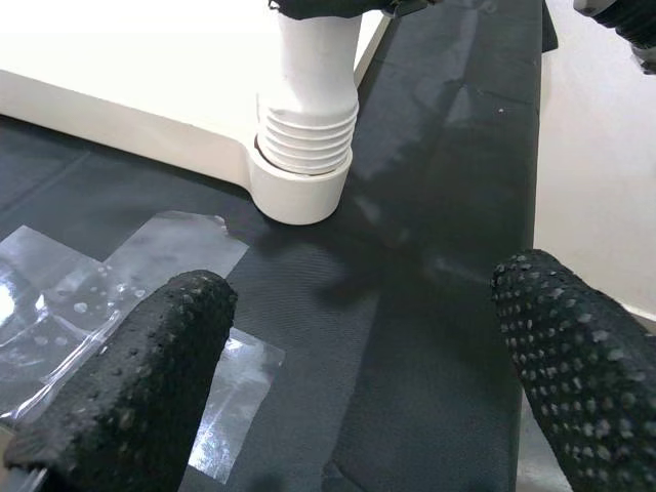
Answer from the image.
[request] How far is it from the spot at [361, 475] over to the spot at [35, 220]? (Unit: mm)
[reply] about 194 millimetres
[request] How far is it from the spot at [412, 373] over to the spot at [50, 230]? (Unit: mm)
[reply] about 187 millimetres
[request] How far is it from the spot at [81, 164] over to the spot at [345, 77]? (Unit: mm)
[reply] about 162 millimetres
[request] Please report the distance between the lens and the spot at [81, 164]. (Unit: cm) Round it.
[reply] about 24 centimetres
